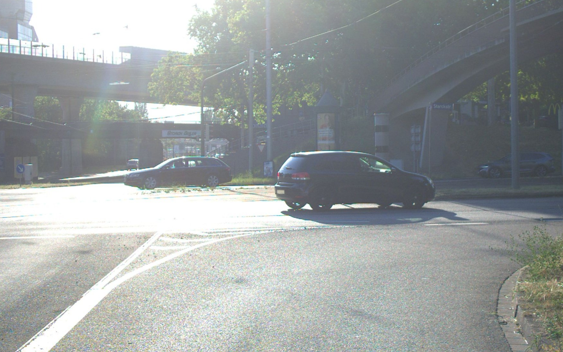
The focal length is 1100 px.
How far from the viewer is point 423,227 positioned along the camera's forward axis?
21890mm

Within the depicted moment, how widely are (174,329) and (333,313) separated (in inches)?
68.7

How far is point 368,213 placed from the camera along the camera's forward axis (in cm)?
2593

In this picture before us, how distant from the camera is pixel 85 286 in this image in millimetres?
12373

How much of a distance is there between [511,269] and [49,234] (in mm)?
8971

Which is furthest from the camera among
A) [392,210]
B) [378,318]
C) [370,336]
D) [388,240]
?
[392,210]

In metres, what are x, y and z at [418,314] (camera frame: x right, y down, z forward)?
(1.30, 1.31, 10.46)

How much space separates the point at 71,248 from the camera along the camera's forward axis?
17273 millimetres

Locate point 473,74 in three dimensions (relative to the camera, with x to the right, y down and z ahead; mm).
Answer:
(10851, -5701, 62189)

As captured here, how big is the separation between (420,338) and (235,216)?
15832 mm

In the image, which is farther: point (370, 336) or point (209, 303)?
point (209, 303)

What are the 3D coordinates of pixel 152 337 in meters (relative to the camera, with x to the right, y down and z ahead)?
(-1.06, 1.32, 9.02)

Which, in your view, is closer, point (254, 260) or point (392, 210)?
point (254, 260)

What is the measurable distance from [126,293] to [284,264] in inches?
140

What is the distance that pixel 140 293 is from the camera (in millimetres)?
11834

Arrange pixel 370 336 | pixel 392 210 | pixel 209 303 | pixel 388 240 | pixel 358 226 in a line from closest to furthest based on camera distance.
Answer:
pixel 370 336 → pixel 209 303 → pixel 388 240 → pixel 358 226 → pixel 392 210

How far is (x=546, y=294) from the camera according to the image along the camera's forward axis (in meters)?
10.6

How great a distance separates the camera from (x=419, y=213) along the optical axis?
26119 millimetres

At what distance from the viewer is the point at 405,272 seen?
14186mm

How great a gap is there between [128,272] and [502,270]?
489 cm

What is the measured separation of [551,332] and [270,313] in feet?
9.62

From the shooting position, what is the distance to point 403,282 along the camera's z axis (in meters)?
13.0

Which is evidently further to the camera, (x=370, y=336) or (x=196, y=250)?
(x=196, y=250)
